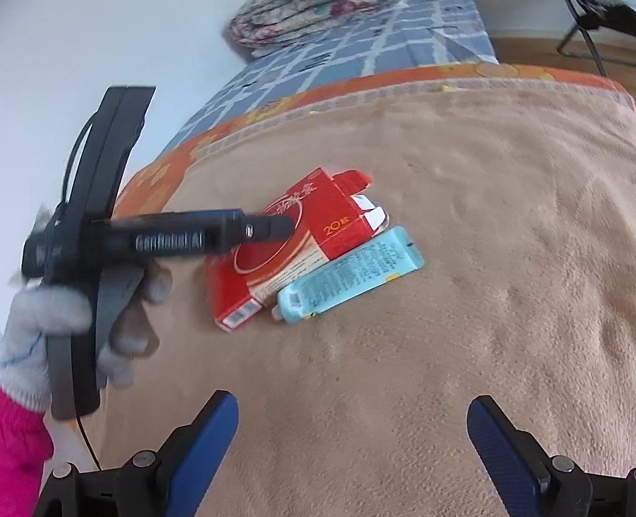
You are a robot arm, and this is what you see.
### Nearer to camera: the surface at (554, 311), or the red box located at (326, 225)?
Between the surface at (554, 311) and the red box located at (326, 225), the one that comes first in depth is the surface at (554, 311).

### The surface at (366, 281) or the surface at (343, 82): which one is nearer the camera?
Between the surface at (343, 82) and the surface at (366, 281), the nearer to the camera turns out to be the surface at (366, 281).

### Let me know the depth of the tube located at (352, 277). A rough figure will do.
In camera coordinates, the tube located at (352, 277) has a depth of 22 cm.

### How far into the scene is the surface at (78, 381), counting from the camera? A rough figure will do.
Relative to the camera, the surface at (78, 381) sits at a depth of 16 cm.

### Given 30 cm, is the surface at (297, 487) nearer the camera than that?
Yep.

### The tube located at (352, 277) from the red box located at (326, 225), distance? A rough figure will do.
The actual distance between the tube located at (352, 277) and the red box located at (326, 225) is close to 4 cm.

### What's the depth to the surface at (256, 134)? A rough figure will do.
The depth of the surface at (256, 134) is 45 cm.

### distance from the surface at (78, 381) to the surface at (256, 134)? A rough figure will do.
The distance from the surface at (78, 381) to the surface at (256, 134) is 39 cm.

